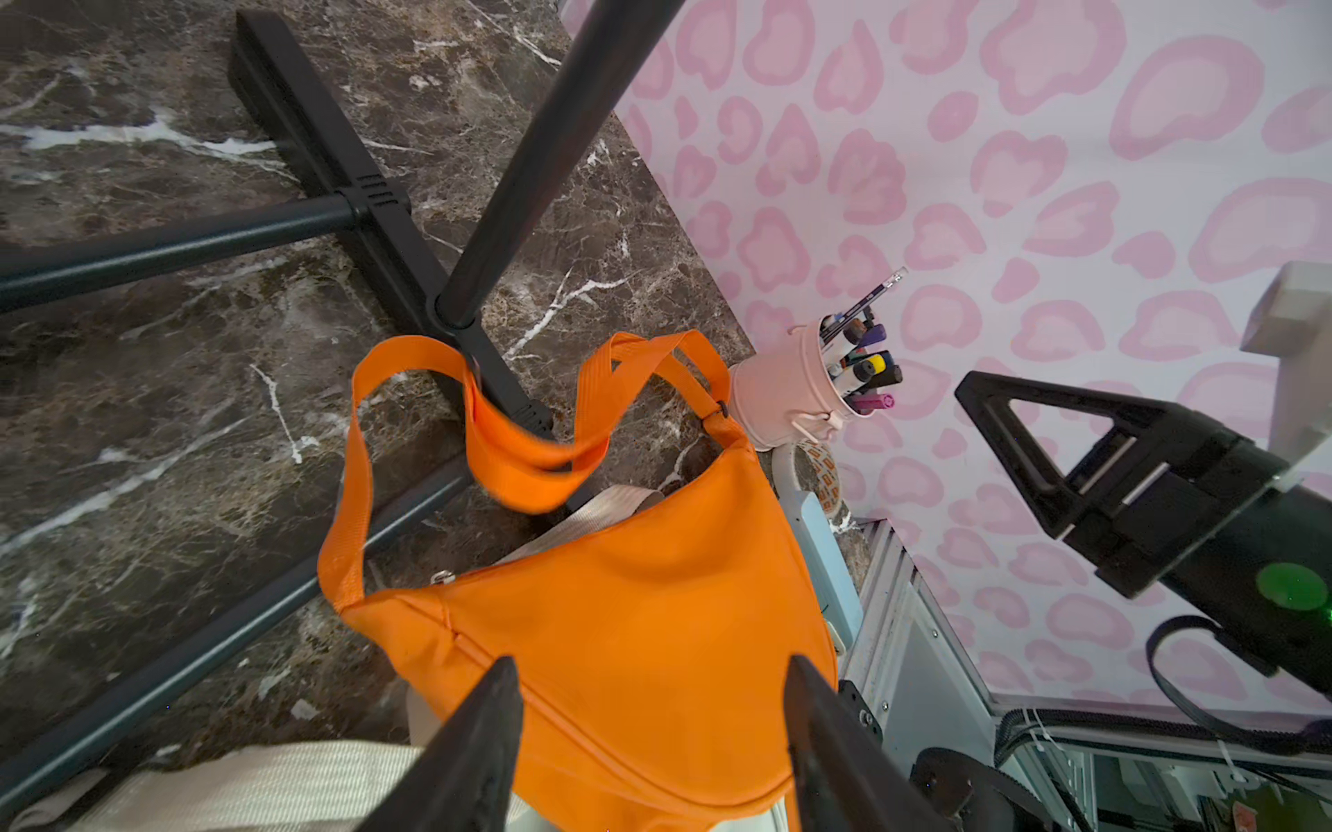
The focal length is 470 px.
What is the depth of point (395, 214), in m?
0.281
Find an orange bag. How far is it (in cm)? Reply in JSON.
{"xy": [654, 622], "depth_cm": 24.1}
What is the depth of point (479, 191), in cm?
36.9
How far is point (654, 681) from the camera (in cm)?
22.6
